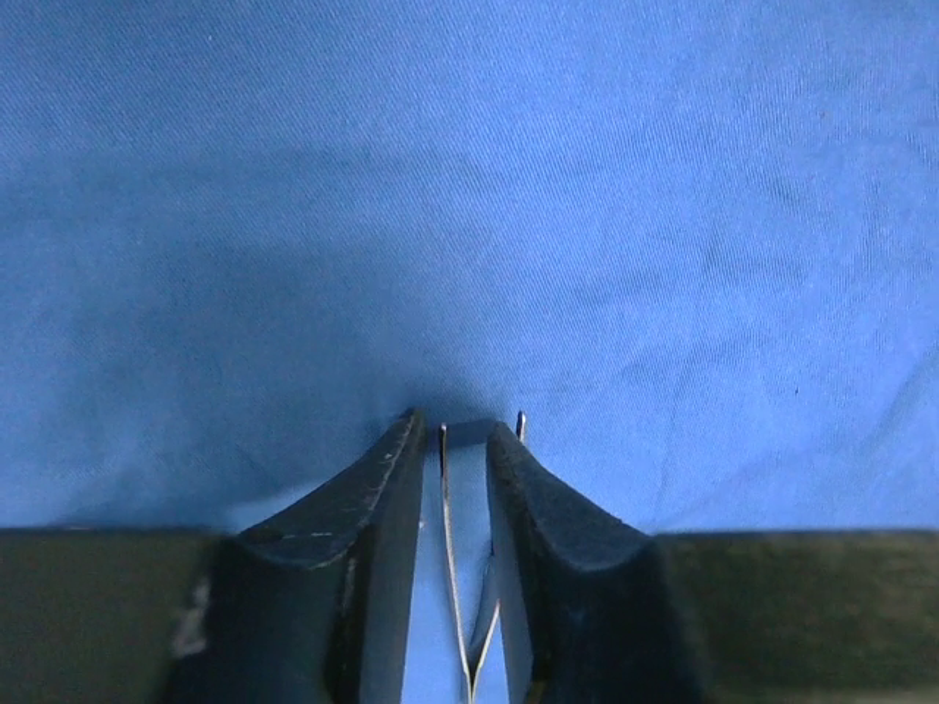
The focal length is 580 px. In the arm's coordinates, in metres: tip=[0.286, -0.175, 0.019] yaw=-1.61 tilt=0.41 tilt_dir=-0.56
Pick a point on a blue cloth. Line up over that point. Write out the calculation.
Blue cloth: at (640, 223)
Where the gripper would land: (451, 428)
Error right in the picture ≈ 0.042 m
Error up in the picture ≈ 0.053 m
Picture right, in the arm's axes = (cos(yaw), sin(yaw)) = (cos(-1.61), sin(-1.61)) = (-0.039, -0.999)
Picture up, in the arm's axes = (-sin(yaw), cos(yaw)) = (0.999, -0.039)
Move = error right * picture right + error up * picture up = 0.042 * (-0.039, -0.999) + 0.053 * (0.999, -0.039) = (0.051, -0.044) m
Goal = tip + move = (0.286, -0.175) + (0.051, -0.044) = (0.337, -0.219) m
Length of the move = sqrt(0.051^2 + (-0.044)^2) = 0.067 m
Lined up before the move (within 0.02 m)? 0.067 >= 0.02, so no
